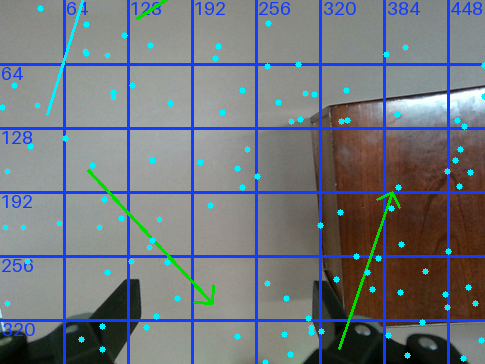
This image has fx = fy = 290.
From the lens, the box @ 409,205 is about 42.0 cm away.
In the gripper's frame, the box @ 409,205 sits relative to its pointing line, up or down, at 1.1 cm up.
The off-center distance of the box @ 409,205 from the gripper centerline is 24.7 cm right.
